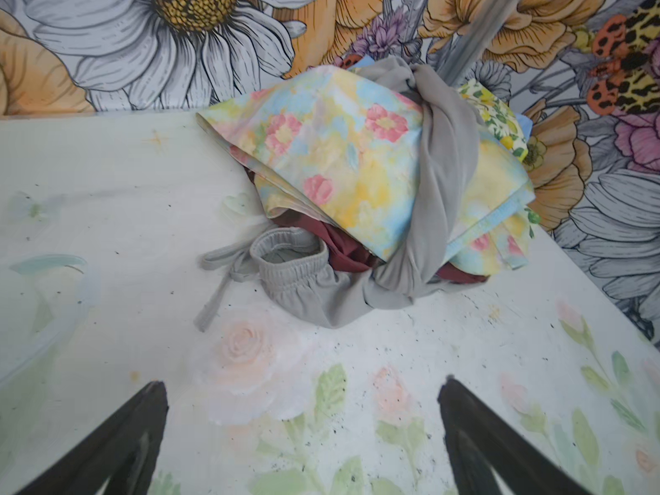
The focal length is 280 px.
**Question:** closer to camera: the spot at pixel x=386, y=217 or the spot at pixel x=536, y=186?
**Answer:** The spot at pixel x=386, y=217

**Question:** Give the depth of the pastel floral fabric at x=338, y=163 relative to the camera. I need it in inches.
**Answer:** 11.3 inches

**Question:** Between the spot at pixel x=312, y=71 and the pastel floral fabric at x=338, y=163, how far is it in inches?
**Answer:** 4.4 inches

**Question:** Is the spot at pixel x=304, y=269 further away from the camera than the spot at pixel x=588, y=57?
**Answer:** No

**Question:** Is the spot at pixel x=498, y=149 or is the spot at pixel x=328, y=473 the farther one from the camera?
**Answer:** The spot at pixel x=498, y=149

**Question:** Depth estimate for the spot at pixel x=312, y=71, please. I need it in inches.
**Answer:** 12.2 inches

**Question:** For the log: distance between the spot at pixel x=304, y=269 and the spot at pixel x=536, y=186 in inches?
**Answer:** 23.0 inches

